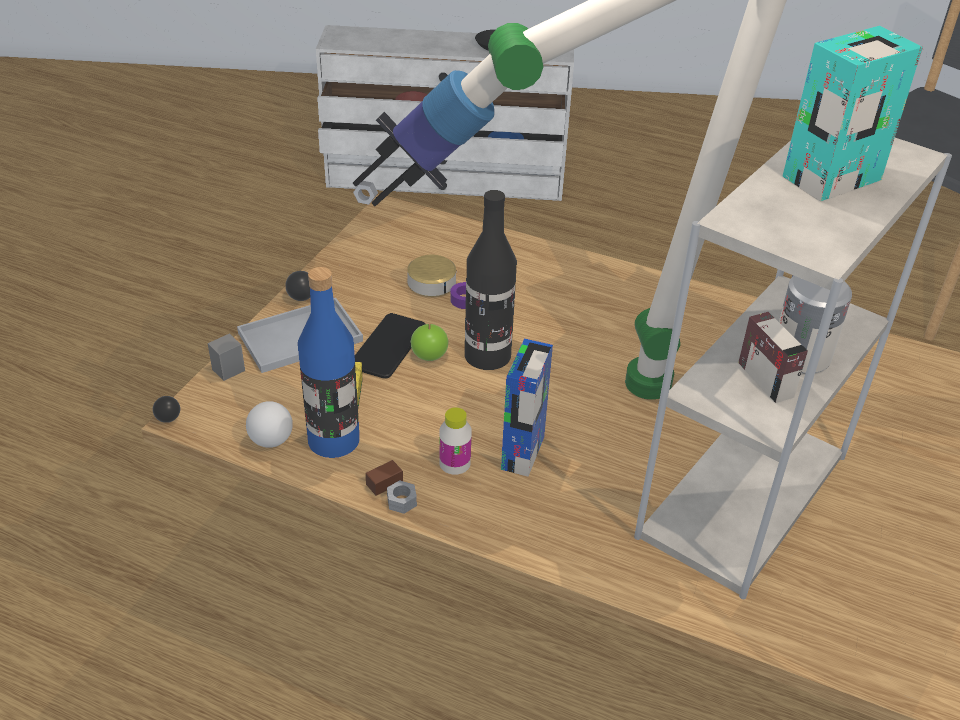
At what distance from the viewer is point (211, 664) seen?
6.778 ft

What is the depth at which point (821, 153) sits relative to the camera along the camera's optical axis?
3.761 ft

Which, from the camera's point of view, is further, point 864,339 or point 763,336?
point 864,339

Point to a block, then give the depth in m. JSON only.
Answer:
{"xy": [383, 477], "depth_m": 1.495}

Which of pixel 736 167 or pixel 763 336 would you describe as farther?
pixel 736 167

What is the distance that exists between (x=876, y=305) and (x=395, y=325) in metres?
1.747

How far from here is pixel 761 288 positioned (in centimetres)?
304.6

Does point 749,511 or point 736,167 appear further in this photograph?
point 736,167

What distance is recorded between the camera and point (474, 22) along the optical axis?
12.569ft

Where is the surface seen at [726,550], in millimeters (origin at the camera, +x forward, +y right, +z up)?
(1427, 328, -253)

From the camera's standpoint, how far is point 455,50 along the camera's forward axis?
3.111 m

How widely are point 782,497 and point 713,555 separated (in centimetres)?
15.6

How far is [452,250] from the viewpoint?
196.5cm

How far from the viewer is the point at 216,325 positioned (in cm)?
285.1

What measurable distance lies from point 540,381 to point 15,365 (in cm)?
177.3

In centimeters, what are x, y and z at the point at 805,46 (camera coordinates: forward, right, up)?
(381.2, 115.5, 111.2)

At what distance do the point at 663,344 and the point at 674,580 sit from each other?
370 mm

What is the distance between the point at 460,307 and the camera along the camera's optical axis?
1832 millimetres

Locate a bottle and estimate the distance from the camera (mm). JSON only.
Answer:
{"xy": [328, 373], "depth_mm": 1452}
